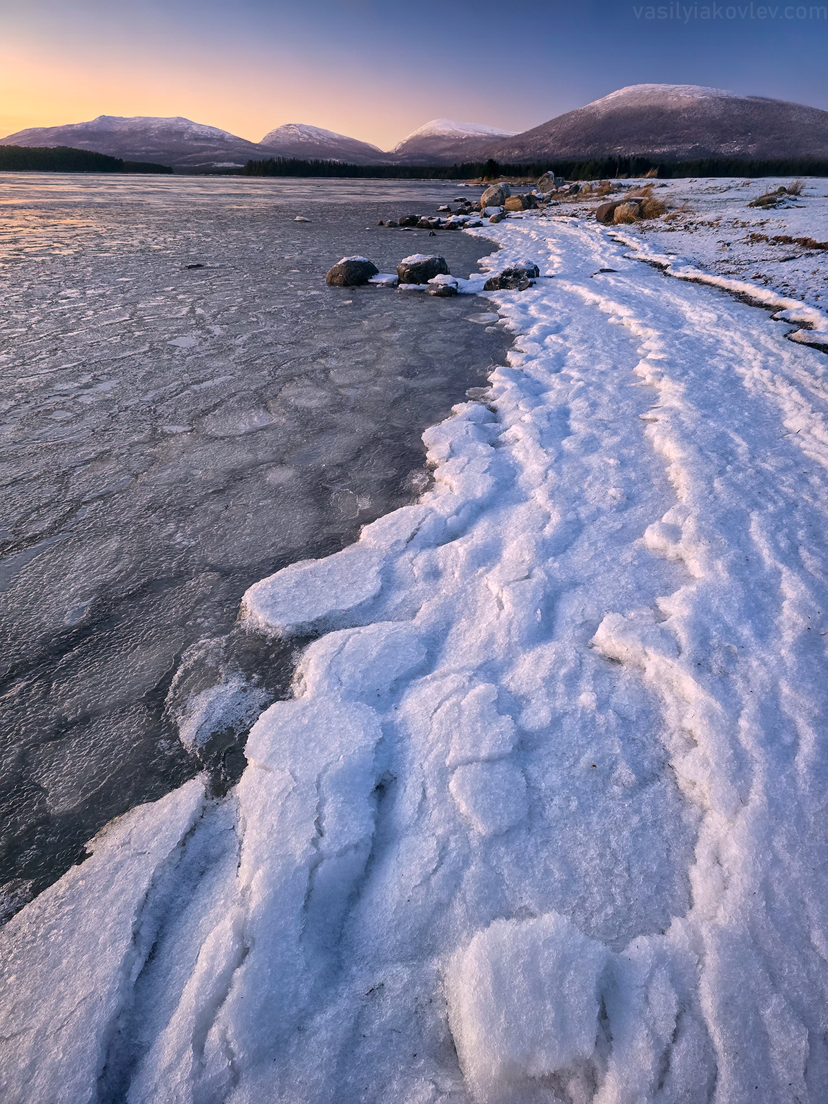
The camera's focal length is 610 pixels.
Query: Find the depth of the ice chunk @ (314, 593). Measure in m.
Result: approximately 2.16 m
